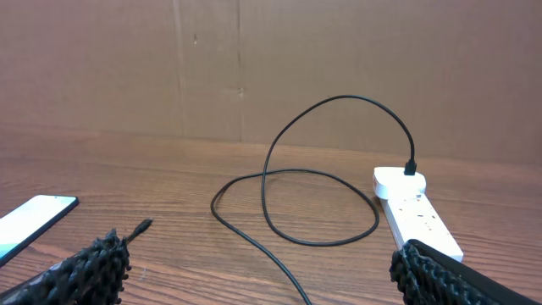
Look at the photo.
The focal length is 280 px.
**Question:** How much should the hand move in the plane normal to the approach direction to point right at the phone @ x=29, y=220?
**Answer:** left: 33.6 cm; down: 17.5 cm

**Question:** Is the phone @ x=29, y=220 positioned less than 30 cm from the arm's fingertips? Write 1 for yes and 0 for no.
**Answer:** 0

